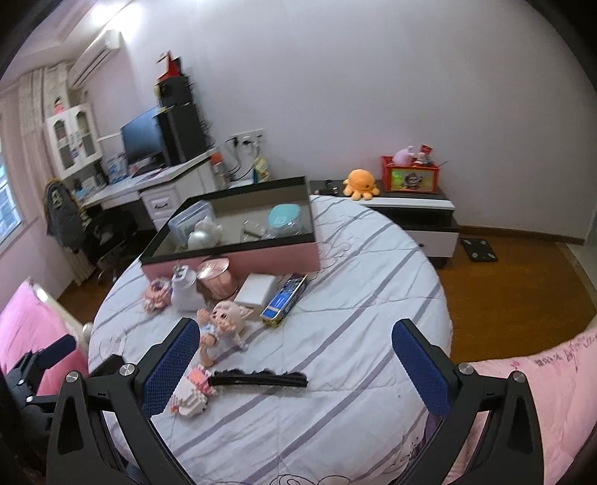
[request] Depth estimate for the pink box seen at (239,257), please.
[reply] 11.9 inches.
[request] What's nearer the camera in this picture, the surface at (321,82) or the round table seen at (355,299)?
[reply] The round table seen at (355,299).
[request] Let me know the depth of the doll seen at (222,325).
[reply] 8.7 inches.
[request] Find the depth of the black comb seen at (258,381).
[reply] 7.3 inches.
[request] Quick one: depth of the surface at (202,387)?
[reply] 7.2 inches.
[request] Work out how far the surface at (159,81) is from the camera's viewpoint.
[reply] 37.3 inches.
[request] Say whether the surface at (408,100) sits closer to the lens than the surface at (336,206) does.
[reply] No.
